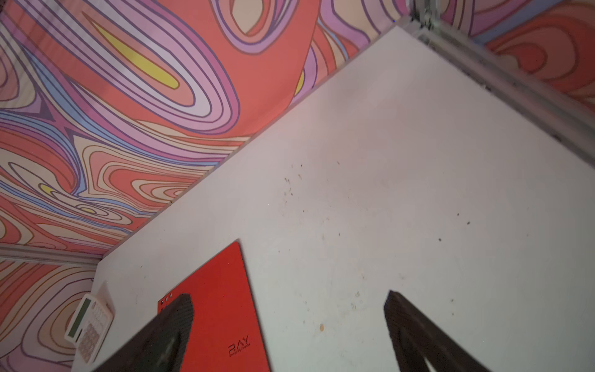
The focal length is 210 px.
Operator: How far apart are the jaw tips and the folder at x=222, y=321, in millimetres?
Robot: Around 340 mm.
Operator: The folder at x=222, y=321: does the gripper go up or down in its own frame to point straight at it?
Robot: Down.
